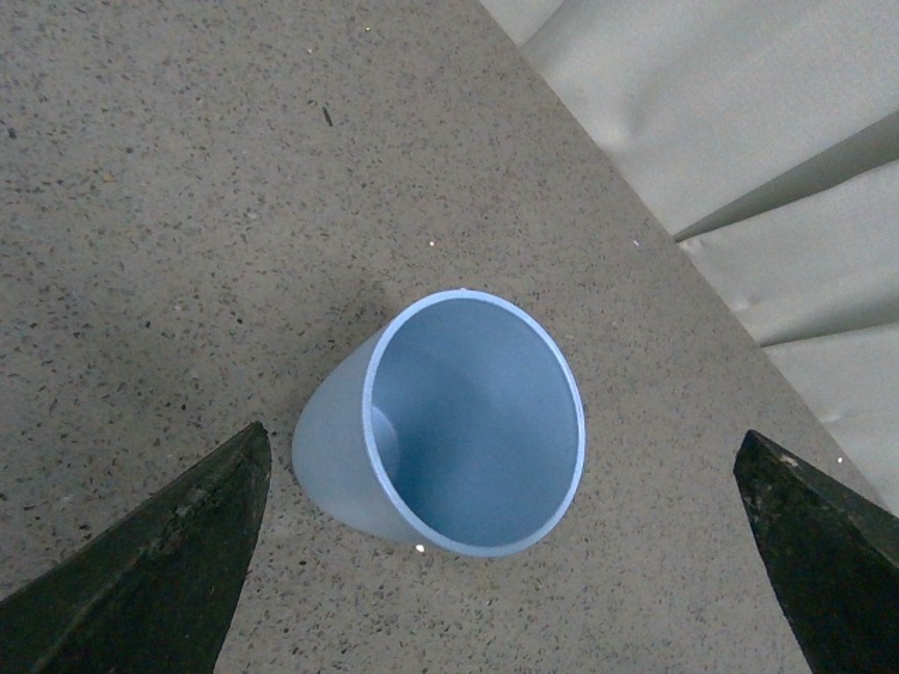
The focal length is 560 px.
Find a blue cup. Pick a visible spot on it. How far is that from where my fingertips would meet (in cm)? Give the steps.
Where the fingertips would meet: at (498, 464), depth ≈ 10.2 cm
Blue cup: at (441, 438), depth ≈ 23.6 cm
Forward = object depth − fingertip depth = 23.6 − 10.2 = 13.4 cm
Right of the fingertips ≈ -1.2 cm
Down from the fingertips ≈ 1.8 cm
Distance = √(forward² + right² + down²) = √(13.4² + (-1.2)² + 1.8²) = 13.6 cm
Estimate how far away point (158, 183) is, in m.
0.23
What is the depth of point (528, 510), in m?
0.17
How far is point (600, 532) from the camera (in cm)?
32.0
